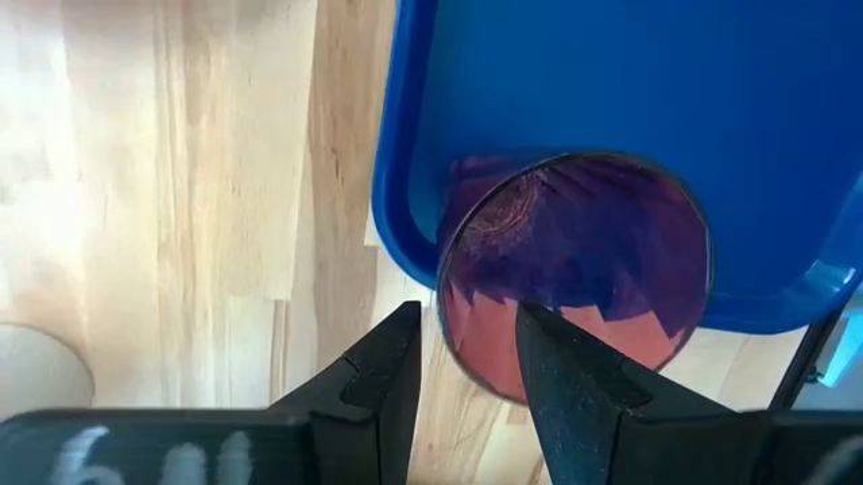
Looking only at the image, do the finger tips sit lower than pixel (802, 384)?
no
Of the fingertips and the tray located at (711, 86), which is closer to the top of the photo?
the tray located at (711, 86)
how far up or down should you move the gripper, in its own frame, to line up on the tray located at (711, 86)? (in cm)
up: 5.7 centimetres
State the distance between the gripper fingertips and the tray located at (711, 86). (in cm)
27.7 centimetres
